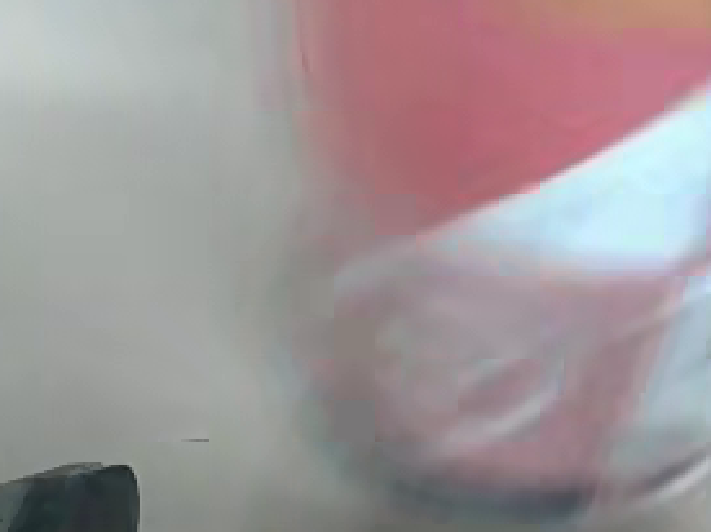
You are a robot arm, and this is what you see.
**Question:** Estimate depth: the tube at pixel (634, 143). I need it in cm.
**Answer:** About 8.7 cm.

**Question:** Estimate depth: the surface at (34, 525). I need it in cm.
**Answer:** About 7.3 cm.

**Question:** Estimate depth: the surface at (233, 339). I need it in cm.
**Answer:** About 13.1 cm.

**Question:** Estimate depth: the surface at (130, 517). I need it in cm.
**Answer:** About 9.0 cm.

**Question:** Estimate depth: the surface at (371, 491). I need it in cm.
**Answer:** About 11.8 cm.

